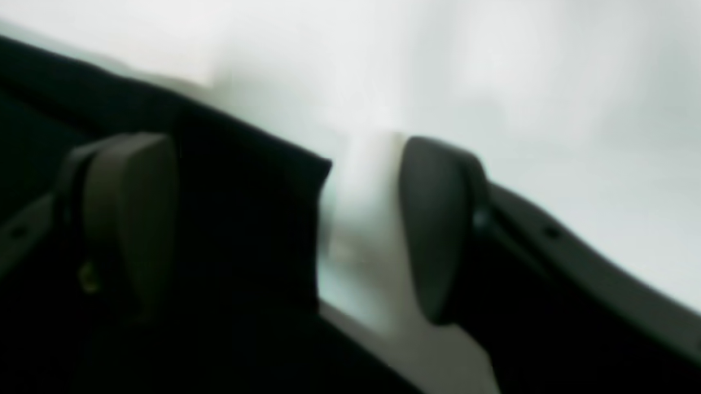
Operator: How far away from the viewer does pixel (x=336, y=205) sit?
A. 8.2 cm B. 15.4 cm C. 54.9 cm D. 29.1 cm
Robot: B
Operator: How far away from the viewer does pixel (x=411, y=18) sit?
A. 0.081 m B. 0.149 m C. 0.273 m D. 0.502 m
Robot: B
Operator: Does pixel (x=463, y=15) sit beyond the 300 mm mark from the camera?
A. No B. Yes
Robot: A
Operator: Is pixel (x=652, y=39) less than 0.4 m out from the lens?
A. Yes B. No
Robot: A
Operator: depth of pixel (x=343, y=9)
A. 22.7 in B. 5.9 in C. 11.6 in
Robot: B
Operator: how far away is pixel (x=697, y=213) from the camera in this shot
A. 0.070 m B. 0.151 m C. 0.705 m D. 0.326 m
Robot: B
